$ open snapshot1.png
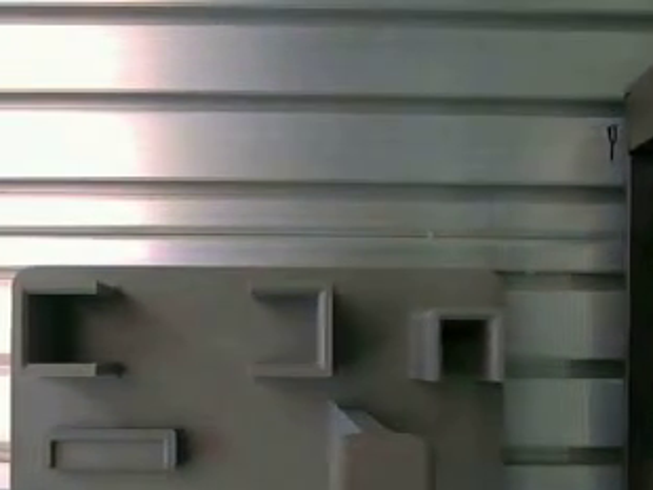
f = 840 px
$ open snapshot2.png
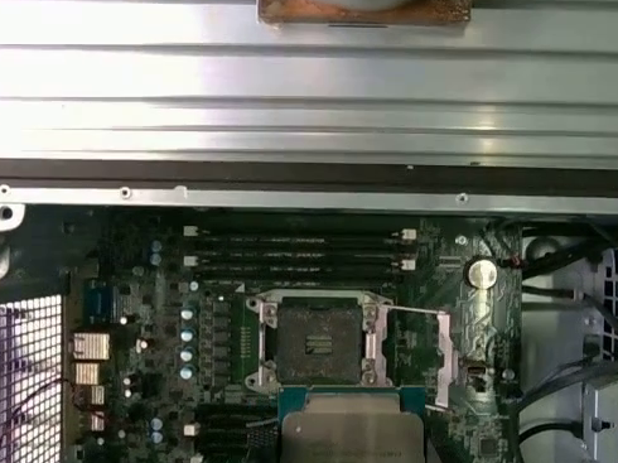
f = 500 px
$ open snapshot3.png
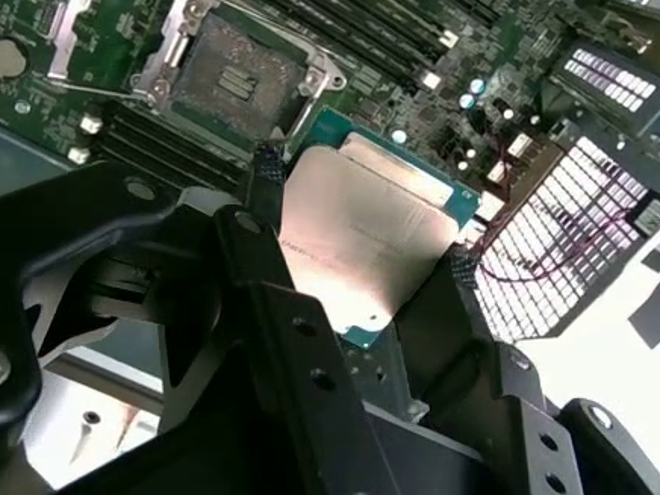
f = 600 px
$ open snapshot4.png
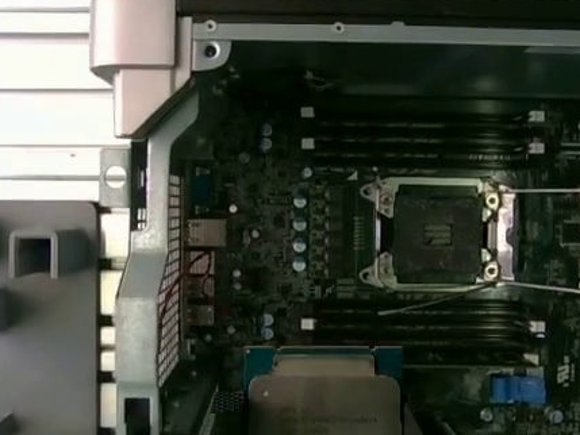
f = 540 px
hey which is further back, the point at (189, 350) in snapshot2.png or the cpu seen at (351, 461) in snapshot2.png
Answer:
the point at (189, 350) in snapshot2.png
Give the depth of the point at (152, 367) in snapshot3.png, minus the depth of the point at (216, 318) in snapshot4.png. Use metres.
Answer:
-0.107 m
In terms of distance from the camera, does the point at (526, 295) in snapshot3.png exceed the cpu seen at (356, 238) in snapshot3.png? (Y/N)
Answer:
Y
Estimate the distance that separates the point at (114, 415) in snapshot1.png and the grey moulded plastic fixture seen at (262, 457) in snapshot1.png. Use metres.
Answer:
0.068 m
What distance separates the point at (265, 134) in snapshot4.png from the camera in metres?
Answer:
0.348 m
